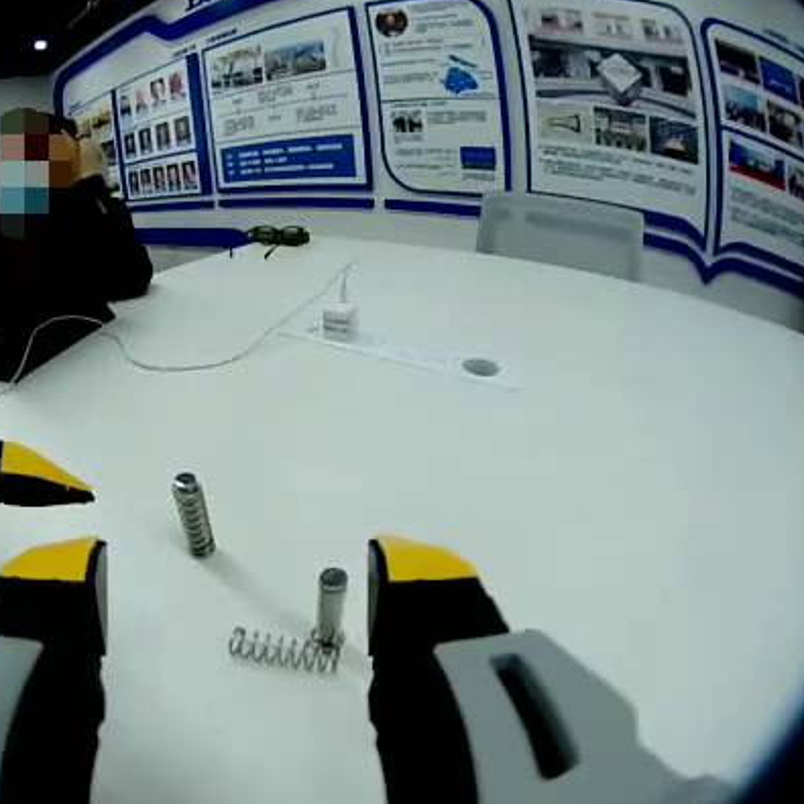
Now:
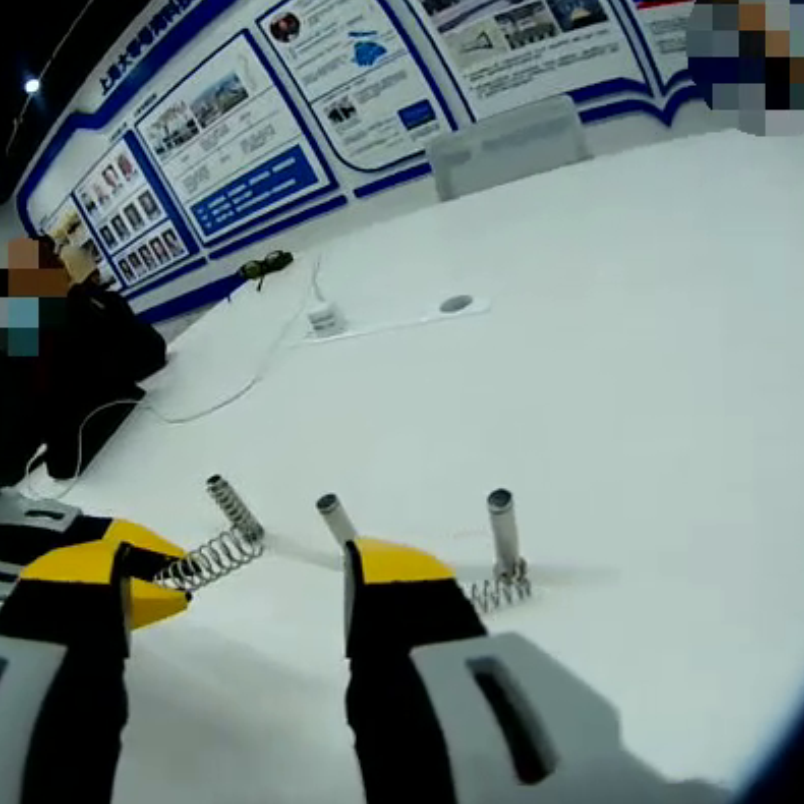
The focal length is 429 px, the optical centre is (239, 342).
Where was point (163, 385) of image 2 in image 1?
[137, 318]
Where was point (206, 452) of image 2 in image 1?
[164, 415]
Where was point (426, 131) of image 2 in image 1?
[480, 177]
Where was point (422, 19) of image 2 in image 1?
[525, 76]
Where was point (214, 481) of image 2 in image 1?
[185, 481]
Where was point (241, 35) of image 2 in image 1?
[344, 11]
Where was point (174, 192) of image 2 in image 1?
[211, 128]
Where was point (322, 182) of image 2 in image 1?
[359, 179]
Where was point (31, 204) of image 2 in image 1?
[70, 86]
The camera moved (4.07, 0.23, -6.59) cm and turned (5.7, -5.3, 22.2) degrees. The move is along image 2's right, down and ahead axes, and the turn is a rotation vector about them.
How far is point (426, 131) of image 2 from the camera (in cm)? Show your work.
Match in image 1: (480, 177)
Lens distortion: too large to triangulate
Depth by eye ≈ 177.7 cm
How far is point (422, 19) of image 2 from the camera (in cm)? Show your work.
Match in image 1: (525, 76)
Lens distortion: too large to triangulate
Depth by eye ≈ 143.4 cm
